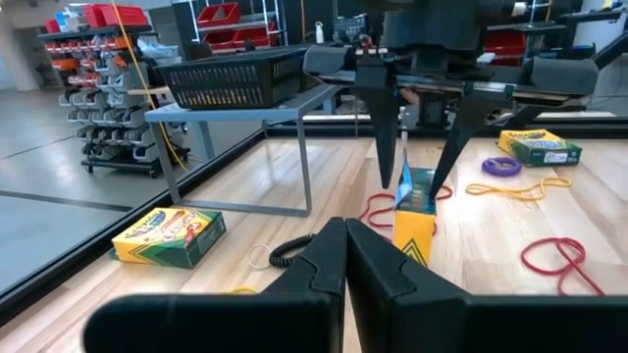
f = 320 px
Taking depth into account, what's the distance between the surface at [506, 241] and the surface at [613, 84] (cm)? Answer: About 396.9 centimeters.
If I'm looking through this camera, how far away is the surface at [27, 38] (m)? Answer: About 4.294 meters.
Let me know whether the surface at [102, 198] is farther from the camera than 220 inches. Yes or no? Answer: no
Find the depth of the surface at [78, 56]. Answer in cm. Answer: Looks like 254.7 centimeters.
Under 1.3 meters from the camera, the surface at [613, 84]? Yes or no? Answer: no
